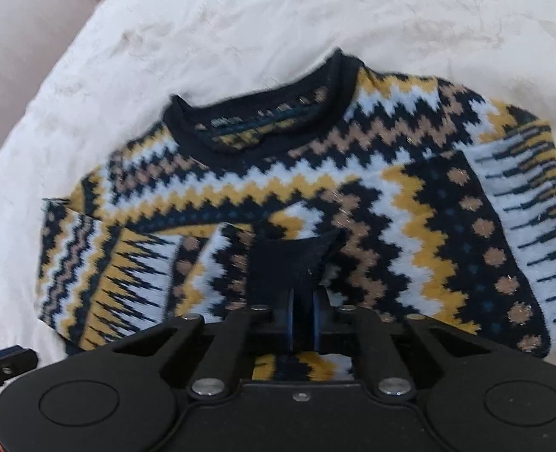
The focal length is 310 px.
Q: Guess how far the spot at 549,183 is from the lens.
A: 13 centimetres
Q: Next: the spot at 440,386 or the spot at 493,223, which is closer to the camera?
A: the spot at 440,386
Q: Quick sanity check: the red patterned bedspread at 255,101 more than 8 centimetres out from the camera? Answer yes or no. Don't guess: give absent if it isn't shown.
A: absent
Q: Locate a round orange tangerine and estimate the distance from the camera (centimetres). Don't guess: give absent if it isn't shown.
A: absent
